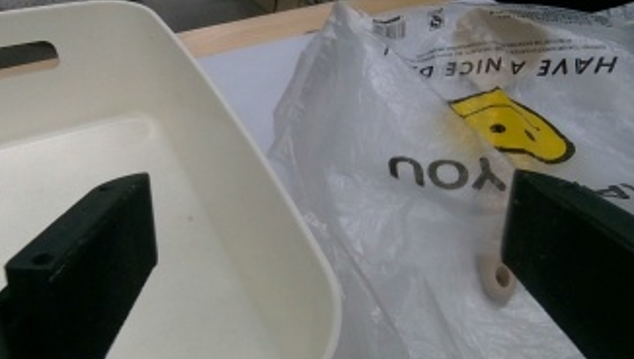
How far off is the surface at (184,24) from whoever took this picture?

About 1723 mm from the camera.

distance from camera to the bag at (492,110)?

Its depth is about 345 mm.

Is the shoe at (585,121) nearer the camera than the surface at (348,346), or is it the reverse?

I can't see the shoe here.

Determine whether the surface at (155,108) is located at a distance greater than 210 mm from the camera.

Yep.

